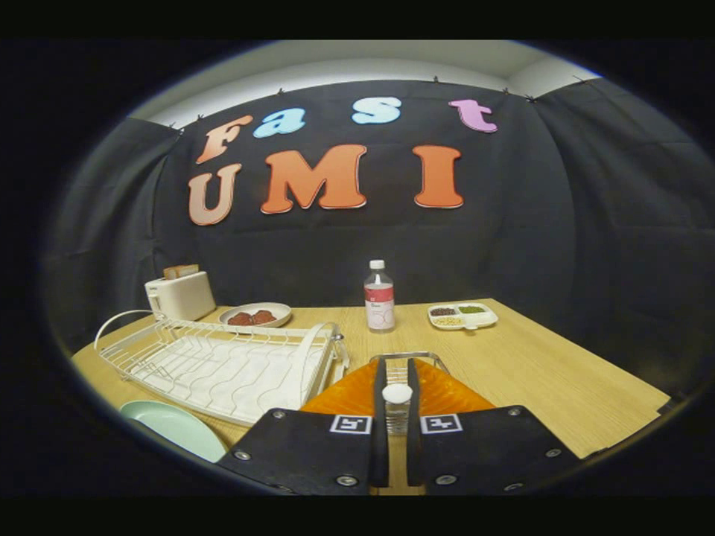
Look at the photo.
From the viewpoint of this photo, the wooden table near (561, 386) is 20.3 cm away.
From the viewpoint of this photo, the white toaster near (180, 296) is 51.8 cm away.
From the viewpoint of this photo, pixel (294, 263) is 73.1 cm away.
